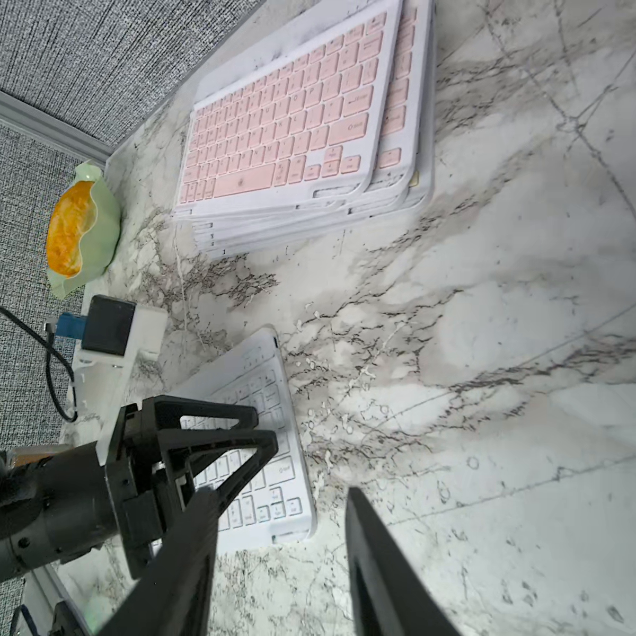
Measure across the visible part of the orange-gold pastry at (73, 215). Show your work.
Physical size ≈ 14.7 cm
Edges: (57, 272), (84, 180)
Size in pixels = √((84 − 57)² + (272 − 180)²) = 96 px
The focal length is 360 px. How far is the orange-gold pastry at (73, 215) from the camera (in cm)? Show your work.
Depth = focal length × physical size / size in pixels = 360 × 14.7 / 96 = 55.1 cm
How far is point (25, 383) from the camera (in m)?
0.706
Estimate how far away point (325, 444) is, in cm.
25.1
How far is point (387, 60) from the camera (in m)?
0.229
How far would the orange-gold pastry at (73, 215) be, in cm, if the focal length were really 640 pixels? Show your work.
Depth = focal length × physical size / size in pixels = 640 × 14.7 / 96 = 98.0 cm
